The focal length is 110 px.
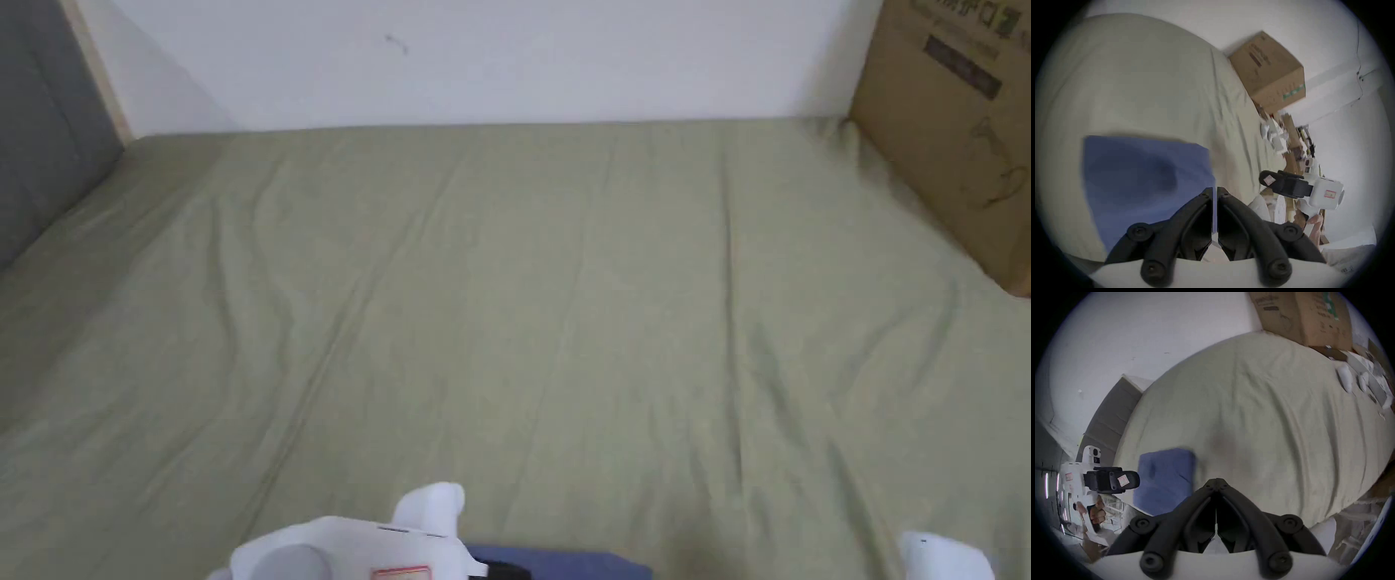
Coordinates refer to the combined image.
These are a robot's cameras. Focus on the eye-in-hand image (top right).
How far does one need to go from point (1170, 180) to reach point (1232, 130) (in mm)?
269

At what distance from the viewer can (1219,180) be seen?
0.835 feet

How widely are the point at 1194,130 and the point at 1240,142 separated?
0.634 feet

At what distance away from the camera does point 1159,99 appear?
0.21 metres

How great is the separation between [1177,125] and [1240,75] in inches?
33.74

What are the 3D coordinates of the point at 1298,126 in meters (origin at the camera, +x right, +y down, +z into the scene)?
(1.978, -0.424, 1.989)

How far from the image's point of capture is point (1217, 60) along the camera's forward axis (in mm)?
584

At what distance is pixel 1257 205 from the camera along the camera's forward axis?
0.33 metres

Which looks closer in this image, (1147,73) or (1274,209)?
(1147,73)

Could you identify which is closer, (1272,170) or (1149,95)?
(1149,95)

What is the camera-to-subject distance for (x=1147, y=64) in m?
0.20

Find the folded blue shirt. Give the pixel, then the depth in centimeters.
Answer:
(1143, 175), 13.6 centimeters

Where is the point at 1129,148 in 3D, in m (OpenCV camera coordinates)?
(-0.135, 0.006, 0.134)

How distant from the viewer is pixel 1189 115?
0.836 feet

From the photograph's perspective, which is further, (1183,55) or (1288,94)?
(1288,94)

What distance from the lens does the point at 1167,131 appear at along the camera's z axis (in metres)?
0.20

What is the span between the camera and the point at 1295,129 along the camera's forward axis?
1.48 m

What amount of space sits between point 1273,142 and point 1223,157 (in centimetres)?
61.5
